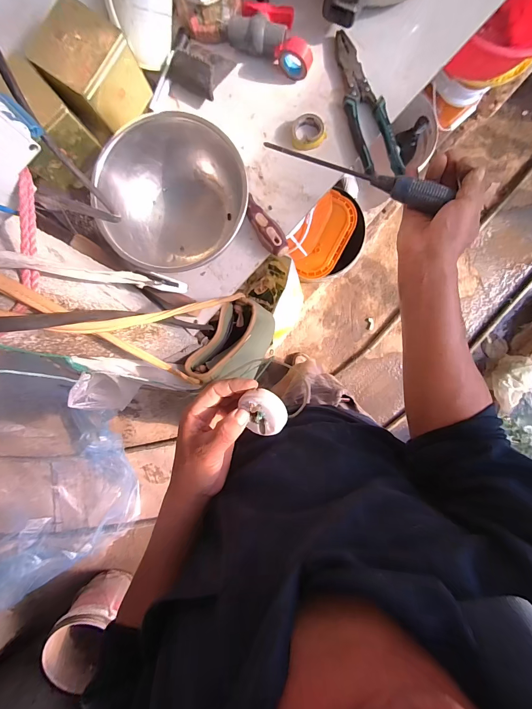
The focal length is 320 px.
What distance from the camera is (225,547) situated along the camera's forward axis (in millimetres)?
293

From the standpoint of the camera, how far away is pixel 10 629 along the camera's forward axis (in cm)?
151.4

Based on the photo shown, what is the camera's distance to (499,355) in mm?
1455

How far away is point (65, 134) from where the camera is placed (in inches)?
14.96

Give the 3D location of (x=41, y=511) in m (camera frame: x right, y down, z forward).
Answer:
(-1.012, 0.711, 1.428)

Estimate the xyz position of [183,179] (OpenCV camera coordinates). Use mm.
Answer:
(-124, -264, 477)

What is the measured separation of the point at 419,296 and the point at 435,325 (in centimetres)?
3.7

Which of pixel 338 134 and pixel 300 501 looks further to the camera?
pixel 338 134

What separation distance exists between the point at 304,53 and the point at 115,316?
0.454 metres

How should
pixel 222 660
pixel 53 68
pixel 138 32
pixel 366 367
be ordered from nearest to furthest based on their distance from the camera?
pixel 222 660 → pixel 53 68 → pixel 138 32 → pixel 366 367

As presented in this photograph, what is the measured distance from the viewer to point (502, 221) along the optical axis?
1.455 m

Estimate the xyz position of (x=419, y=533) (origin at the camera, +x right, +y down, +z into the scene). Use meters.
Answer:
(0.119, 0.138, 0.244)

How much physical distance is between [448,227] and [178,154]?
36.7 cm

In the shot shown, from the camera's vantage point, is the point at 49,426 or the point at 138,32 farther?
the point at 49,426

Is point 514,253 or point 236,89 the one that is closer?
point 236,89

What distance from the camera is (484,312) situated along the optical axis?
1468 mm

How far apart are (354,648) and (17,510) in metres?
1.712

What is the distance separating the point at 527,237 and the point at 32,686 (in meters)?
2.887

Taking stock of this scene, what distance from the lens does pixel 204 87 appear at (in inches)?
17.44

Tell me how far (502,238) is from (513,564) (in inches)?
66.88

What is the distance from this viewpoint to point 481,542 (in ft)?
0.750

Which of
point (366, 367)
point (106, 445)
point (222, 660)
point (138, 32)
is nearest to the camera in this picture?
point (222, 660)

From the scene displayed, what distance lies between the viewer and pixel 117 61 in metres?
0.365
